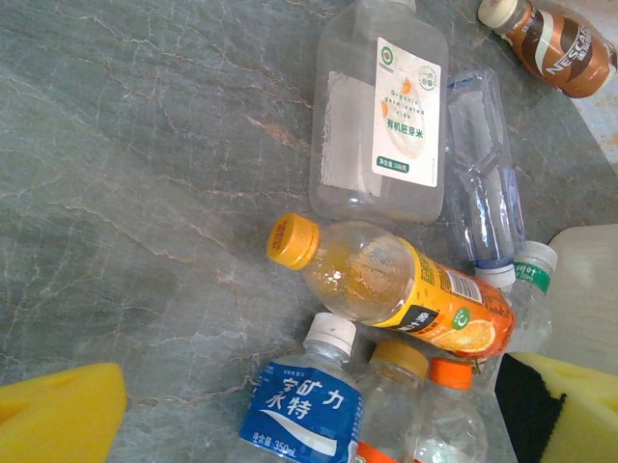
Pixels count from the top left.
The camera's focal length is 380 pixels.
With y pointing up, when moving the mouse from the blue-labelled bottle near 303,417 to the orange juice bottle near 365,274, is the vertical offset positive or negative? -> positive
Ranked by vertical place in the image, with rank 1 nearest the top edge, which of the orange juice bottle near 365,274 or the blue-labelled bottle near 303,417 has the lower-numbered rank? -> the orange juice bottle
